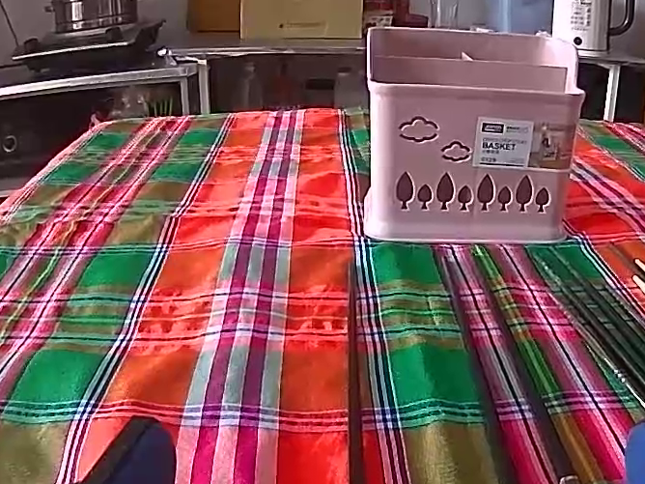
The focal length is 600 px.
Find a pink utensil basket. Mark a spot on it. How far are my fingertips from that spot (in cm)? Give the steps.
Where the fingertips would meet: at (401, 409), depth ≈ 13.1 cm
Pink utensil basket: at (473, 135), depth ≈ 39.2 cm
Ahead = object depth - fingertip depth = 39.2 - 13.1 = 26.1 cm
Right of the fingertips ≈ 4.8 cm
Down from the fingertips ≈ -11.5 cm
Distance = √(ahead² + right² + down²) = √(26.1² + 4.8² + (-11.5)²) = 28.9 cm
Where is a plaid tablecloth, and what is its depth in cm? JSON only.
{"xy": [179, 314], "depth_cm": 32.0}
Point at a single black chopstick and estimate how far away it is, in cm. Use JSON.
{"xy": [357, 430], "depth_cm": 24.6}
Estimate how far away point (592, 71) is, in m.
1.560
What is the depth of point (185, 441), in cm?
22.9
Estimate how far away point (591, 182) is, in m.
0.547
